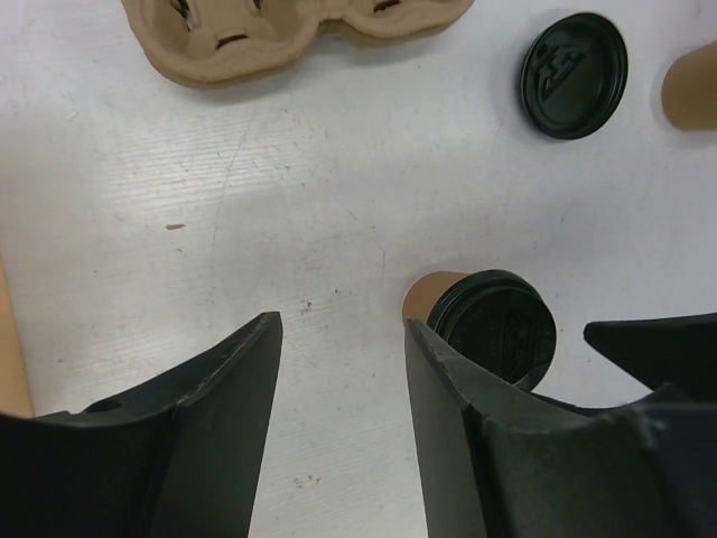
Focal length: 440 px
camera to the point at (461, 463) longer than camera to the loose black lid? Reply YES or NO.
NO
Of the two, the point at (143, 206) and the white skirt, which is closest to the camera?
No white skirt in view, so I can't say.
